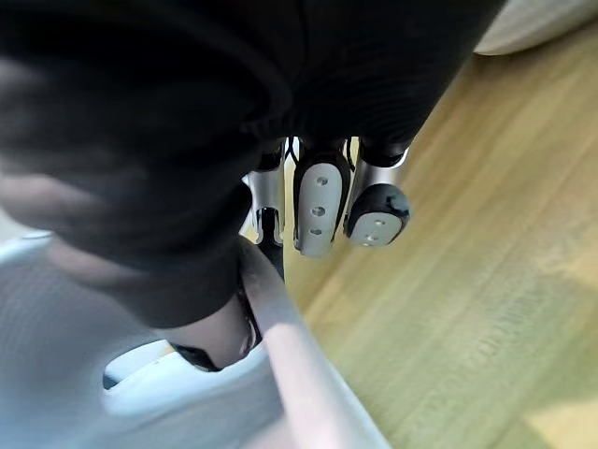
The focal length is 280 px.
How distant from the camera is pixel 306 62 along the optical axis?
48 mm

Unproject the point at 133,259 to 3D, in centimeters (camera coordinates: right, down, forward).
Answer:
(-3.1, 0.5, 5.6)

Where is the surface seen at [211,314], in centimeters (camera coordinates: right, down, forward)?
(-2.3, 2.3, 8.0)

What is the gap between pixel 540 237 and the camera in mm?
98

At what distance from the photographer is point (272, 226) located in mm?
123

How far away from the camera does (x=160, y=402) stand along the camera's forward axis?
9.9cm

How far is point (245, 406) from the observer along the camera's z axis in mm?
92

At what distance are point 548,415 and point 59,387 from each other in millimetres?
151

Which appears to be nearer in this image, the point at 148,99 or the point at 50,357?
the point at 148,99

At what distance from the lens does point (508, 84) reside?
5.44 inches

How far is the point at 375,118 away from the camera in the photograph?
0.070 m

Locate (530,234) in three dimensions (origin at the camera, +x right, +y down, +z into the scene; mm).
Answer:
(85, 0, 101)

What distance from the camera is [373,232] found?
4.24 inches

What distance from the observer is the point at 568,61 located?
0.377 feet

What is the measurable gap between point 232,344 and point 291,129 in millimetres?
67

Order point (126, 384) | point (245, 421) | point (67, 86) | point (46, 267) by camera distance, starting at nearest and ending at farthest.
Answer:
point (67, 86), point (46, 267), point (245, 421), point (126, 384)

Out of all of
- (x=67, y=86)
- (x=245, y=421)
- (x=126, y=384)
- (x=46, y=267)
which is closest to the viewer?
(x=67, y=86)

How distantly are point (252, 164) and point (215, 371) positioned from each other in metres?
0.070

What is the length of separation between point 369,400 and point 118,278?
120 mm

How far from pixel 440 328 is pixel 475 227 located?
0.149ft

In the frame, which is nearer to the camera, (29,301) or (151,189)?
(151,189)

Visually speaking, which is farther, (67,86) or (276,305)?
(276,305)
